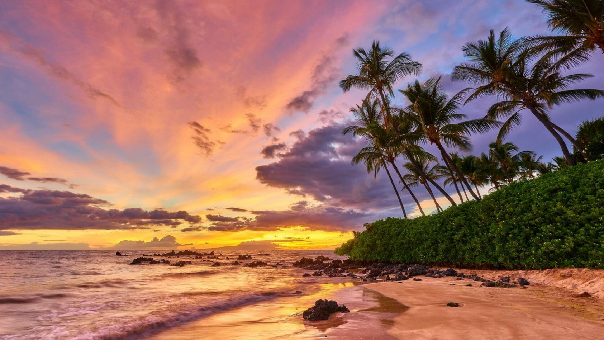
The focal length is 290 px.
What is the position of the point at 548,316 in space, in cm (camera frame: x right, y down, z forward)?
(410, 243, 483)

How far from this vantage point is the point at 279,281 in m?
16.6

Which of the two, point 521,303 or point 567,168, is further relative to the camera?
point 567,168

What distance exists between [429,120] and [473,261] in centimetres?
1222

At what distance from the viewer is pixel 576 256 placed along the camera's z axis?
834 centimetres

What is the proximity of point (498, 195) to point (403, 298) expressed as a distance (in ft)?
23.4

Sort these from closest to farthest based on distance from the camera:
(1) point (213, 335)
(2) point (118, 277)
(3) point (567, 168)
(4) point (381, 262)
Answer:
(1) point (213, 335), (3) point (567, 168), (2) point (118, 277), (4) point (381, 262)

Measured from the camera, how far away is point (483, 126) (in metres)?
22.3

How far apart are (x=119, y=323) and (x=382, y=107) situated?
2475 cm

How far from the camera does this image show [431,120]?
72.9 feet

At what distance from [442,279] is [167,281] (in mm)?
13837

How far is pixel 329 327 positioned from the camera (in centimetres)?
525

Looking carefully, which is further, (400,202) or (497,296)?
(400,202)

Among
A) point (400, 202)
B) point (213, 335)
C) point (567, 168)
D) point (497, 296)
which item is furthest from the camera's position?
point (400, 202)

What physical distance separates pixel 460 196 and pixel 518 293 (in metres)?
25.9

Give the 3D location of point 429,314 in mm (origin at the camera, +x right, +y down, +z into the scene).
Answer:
(2430, 2749, 5525)

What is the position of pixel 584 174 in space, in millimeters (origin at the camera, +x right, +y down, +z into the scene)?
(8397, 119, 8684)

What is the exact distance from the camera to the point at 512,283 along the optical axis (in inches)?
354

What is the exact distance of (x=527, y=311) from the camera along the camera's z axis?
5.27 metres

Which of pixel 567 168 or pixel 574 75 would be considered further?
pixel 574 75

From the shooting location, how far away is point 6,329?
6.50 meters

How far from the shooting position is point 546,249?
359 inches

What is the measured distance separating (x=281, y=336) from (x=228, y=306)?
16.4 feet
